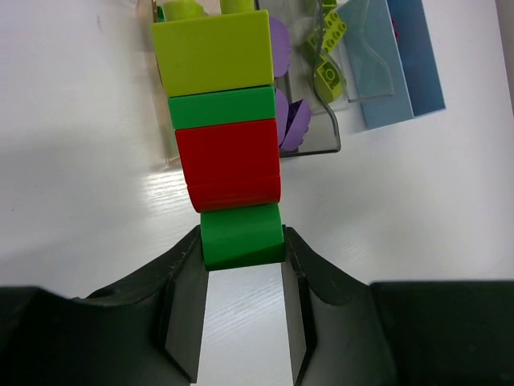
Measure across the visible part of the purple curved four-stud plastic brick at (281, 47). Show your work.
True size ≈ 5.7 cm
Edge pixels: (279, 19), (283, 75)
Apparent size = sqrt((283 - 279)^2 + (75 - 19)^2) = 56 px
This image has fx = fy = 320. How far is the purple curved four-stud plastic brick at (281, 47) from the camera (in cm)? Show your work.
Distance = focal length * true size / apparent size = 320 * 5.7 / 56 = 32.6 cm
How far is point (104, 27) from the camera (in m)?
0.275
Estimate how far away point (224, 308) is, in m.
0.319
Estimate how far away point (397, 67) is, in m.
0.367
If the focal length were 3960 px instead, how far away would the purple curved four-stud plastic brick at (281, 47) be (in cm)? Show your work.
Distance = focal length * true size / apparent size = 3960 * 5.7 / 56 = 403.1 cm
